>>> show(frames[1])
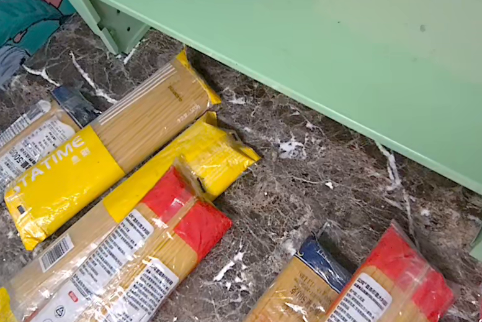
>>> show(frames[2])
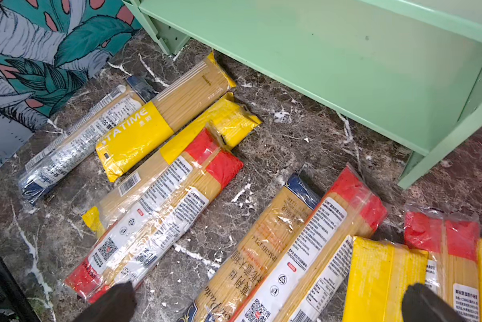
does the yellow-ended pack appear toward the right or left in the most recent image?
left

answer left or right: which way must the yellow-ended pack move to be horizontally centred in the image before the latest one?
right

